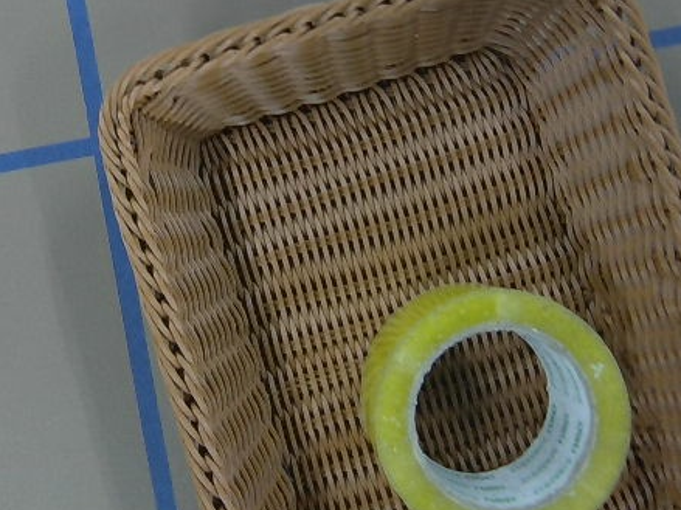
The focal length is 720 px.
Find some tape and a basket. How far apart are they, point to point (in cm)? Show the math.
Tape: at (394, 402), depth ≈ 31.3 cm
Basket: at (334, 188), depth ≈ 36.9 cm
Difference across the image ≈ 9.4 cm
Depth difference = 36.9 - 31.3 = 5.6 cm
Straight-line distance = sqrt(difference across the image^2 + depth difference^2) = sqrt(9.4^2 + 5.6^2) = 10.9 cm
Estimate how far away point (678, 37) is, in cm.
38.7
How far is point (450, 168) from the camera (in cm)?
37.2
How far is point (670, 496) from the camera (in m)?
0.350
